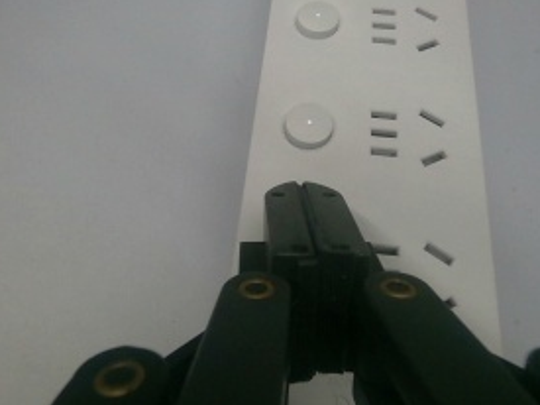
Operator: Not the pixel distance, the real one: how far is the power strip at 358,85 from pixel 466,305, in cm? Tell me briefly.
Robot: Somewhere around 8 cm.
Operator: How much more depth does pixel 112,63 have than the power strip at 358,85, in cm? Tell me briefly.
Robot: Pixel 112,63 sits 4 cm further back.
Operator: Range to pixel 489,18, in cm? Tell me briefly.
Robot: 19 cm.
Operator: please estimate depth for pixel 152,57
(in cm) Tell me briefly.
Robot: Roughly 18 cm.
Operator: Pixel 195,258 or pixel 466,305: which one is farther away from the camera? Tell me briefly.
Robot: It would be pixel 195,258.
